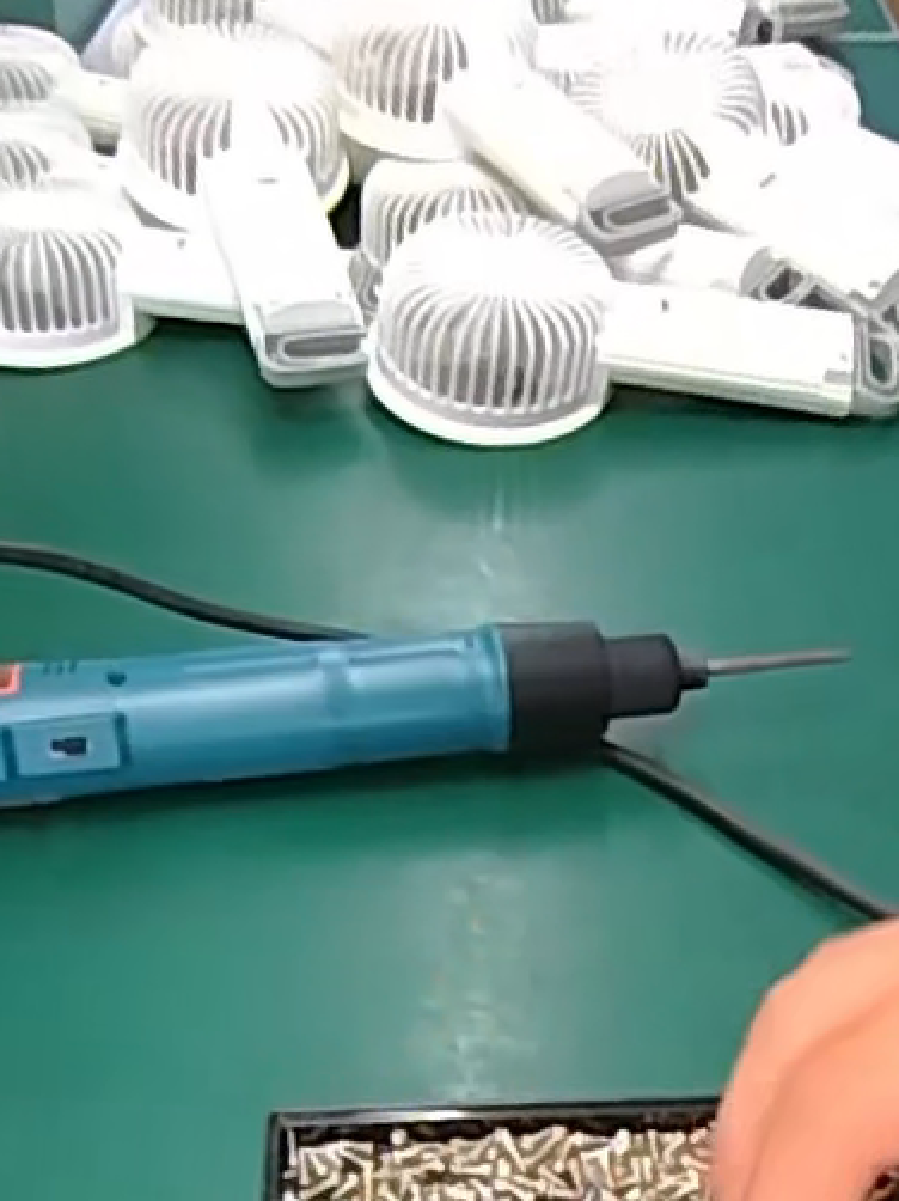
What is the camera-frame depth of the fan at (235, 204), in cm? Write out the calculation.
Opposite edges: (235, 38), (277, 388)
Physical size parallel to the image plane ≈ 13.2 cm
Size in pixels = √((277 − 235)² + (388 − 38)²) = 353 px
Focal length ≈ 1470 px
Depth = focal length × physical size / size in pixels = 1470 × 13.2 / 353 = 55.0 cm
